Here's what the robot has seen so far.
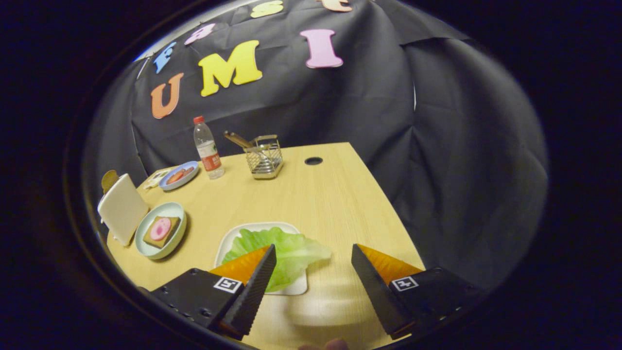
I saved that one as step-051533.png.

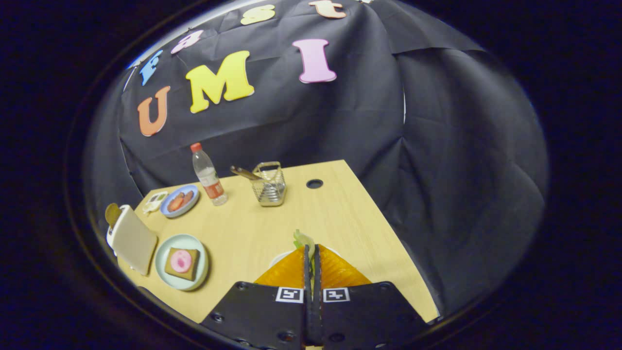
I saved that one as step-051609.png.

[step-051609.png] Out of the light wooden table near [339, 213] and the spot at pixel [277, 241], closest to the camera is the spot at pixel [277, 241].
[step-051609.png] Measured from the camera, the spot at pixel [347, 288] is 0.062 metres away.
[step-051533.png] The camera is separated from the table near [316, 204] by 0.309 metres.
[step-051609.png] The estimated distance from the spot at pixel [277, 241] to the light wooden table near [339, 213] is 0.174 metres.
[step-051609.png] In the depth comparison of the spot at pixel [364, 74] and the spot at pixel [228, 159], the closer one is the spot at pixel [364, 74].
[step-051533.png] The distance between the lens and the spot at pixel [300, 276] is 0.163 metres.
